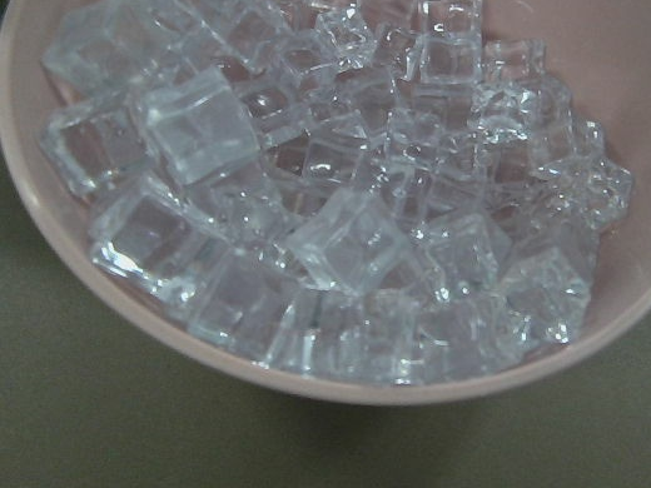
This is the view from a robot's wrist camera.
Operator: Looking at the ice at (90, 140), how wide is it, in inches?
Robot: 0.9 in.
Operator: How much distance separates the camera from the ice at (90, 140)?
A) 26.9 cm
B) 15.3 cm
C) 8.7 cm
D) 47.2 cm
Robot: B)
